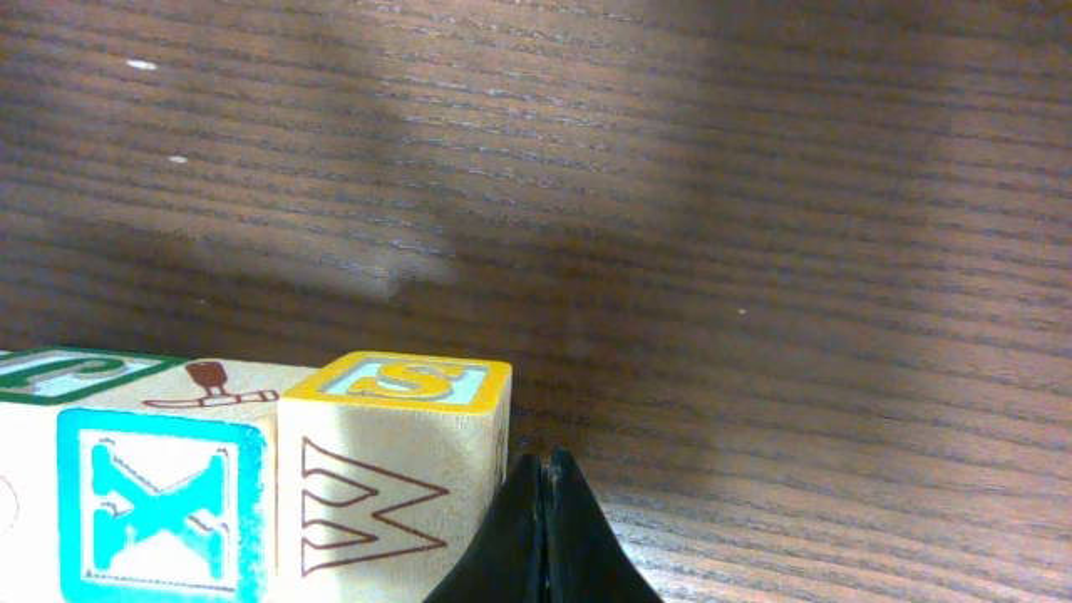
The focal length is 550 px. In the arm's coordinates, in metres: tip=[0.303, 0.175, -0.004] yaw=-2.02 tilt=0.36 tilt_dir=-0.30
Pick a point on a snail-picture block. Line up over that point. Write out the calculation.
Snail-picture block: at (396, 417)
Going straight down, the gripper lands at: (532, 480)
Gap right in the image ≈ -0.017 m
Gap up in the image ≈ 0.021 m
Image right, in the arm's axes = (cos(yaw), sin(yaw)) = (cos(-2.02), sin(-2.02)) = (-0.434, -0.901)
Image up, in the arm's axes = (-sin(yaw), cos(yaw)) = (0.901, -0.434)
Move = gap right · image right + gap up · image up = -0.017 · (-0.434, -0.901) + 0.021 · (0.901, -0.434) = (0.026, 0.006) m
Goal = tip + move = (0.303, 0.175) + (0.026, 0.006) = (0.329, 0.181) m
Distance to move = √(0.026² + 0.006²) = 0.027 m
Already lined up (within 0.02 m)? 0.027 ≥ 0.02, so no
